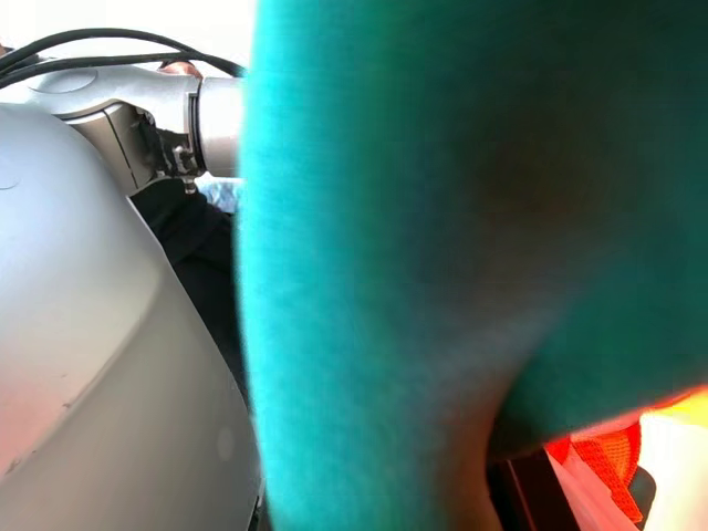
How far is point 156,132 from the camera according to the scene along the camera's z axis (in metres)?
0.273

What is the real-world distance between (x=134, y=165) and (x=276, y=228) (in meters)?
0.256

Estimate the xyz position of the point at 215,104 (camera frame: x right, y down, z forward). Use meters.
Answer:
(-0.085, -0.103, 0.279)

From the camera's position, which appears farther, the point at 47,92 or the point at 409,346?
the point at 47,92

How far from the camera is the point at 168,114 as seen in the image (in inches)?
10.72

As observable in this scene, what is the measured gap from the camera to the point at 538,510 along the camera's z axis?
0.204ft

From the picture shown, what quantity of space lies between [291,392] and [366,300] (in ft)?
0.050

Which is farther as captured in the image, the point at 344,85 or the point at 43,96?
the point at 43,96

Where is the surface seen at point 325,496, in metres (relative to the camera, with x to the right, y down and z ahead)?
(-0.003, 0.030, 0.056)

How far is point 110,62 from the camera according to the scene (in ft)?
0.914

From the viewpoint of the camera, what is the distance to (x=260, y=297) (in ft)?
0.175

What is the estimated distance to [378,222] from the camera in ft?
0.165

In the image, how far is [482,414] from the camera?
0.190 ft

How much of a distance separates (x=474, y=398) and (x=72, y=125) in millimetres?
266

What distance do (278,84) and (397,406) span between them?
0.132ft

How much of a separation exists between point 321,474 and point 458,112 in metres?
0.047

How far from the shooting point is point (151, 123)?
27.0 cm

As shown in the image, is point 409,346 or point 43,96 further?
point 43,96

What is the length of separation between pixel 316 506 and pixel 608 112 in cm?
6.0

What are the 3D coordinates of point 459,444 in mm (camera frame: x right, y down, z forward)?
(15, 24, 57)

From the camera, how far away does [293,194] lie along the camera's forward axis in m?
0.050
